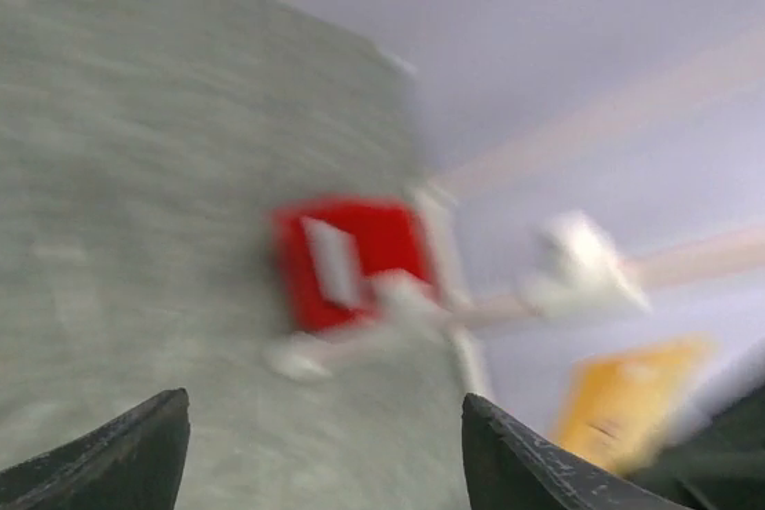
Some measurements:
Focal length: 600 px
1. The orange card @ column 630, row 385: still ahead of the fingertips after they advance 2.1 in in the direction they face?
nope
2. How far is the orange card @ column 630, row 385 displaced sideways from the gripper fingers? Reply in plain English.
4.3 in right, more or less.
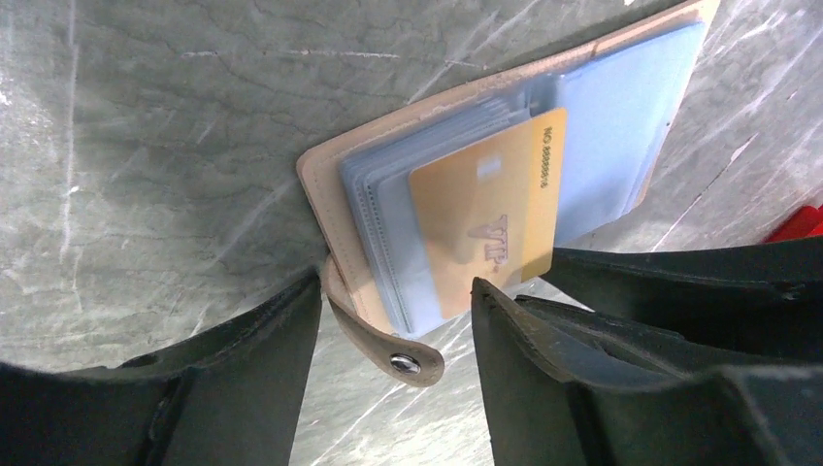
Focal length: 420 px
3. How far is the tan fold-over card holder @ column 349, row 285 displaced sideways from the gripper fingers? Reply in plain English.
0.6 in left, more or less.
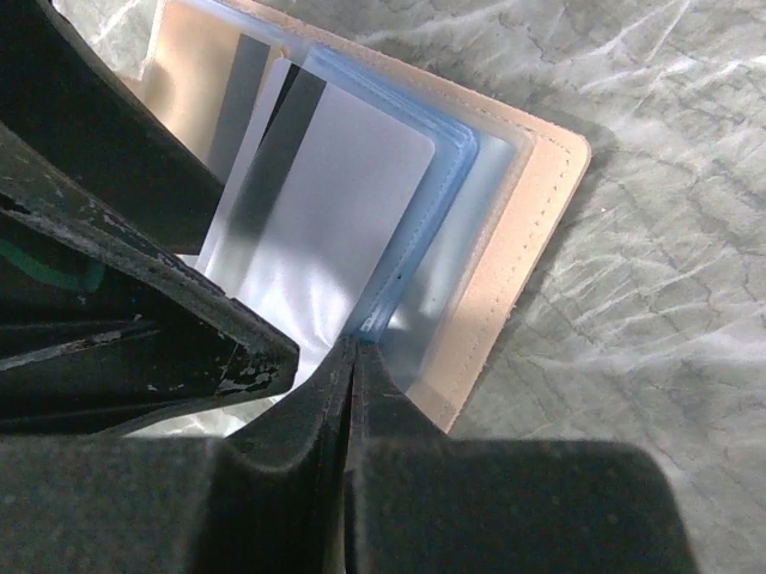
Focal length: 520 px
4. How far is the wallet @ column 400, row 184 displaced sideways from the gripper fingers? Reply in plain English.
0.5 in right, more or less.
